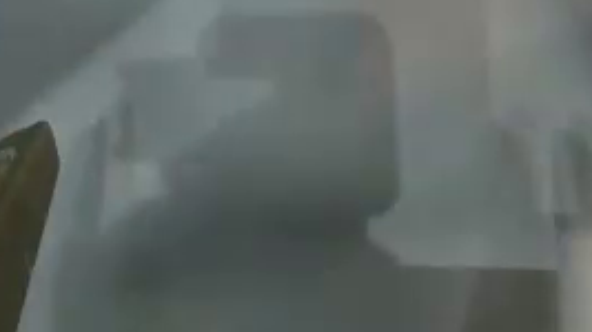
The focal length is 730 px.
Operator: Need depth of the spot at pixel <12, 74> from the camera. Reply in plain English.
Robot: From the lens, the spot at pixel <12, 74> is about 18.4 centimetres away.
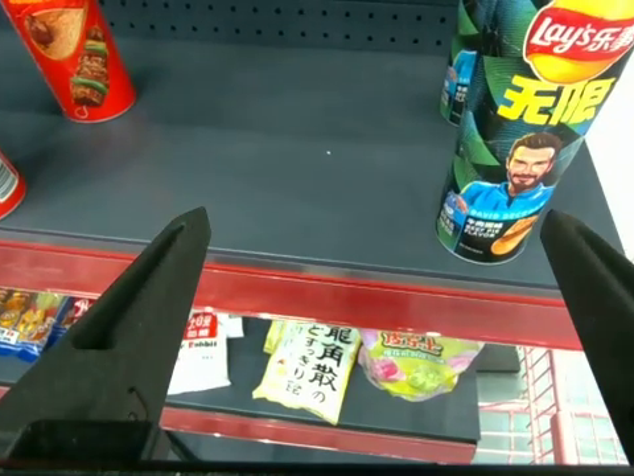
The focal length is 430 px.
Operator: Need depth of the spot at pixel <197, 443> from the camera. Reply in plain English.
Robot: From the lens, the spot at pixel <197, 443> is about 100.0 centimetres away.
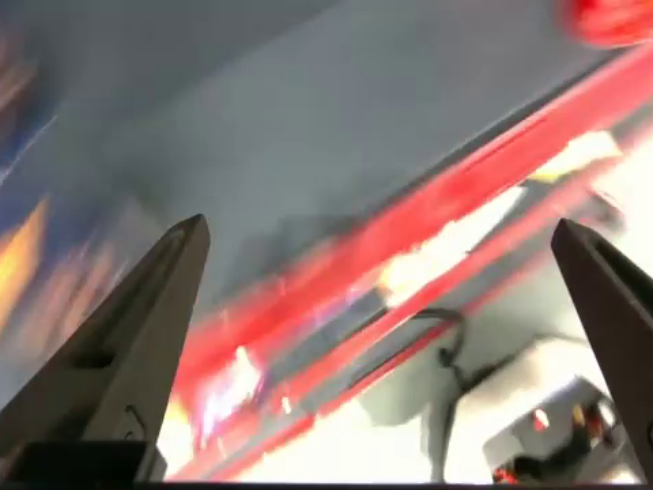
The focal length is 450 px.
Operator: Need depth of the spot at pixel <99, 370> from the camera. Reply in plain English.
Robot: From the lens, the spot at pixel <99, 370> is about 7.7 centimetres away.
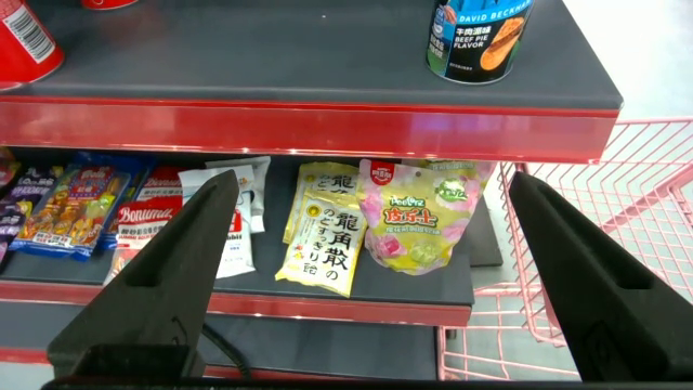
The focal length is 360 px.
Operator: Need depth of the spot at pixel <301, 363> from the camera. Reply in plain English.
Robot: From the lens, the spot at pixel <301, 363> is about 94.7 centimetres away.
